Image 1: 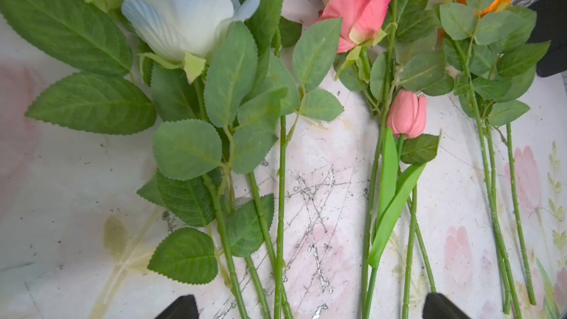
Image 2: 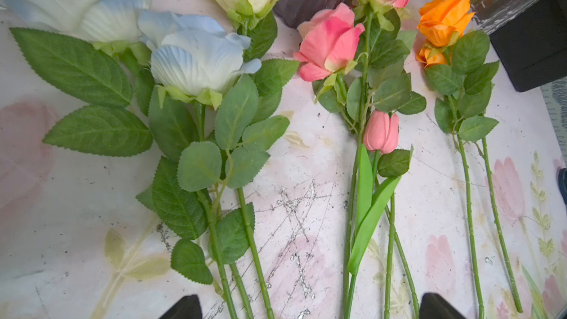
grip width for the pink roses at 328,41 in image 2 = 5.5 centimeters
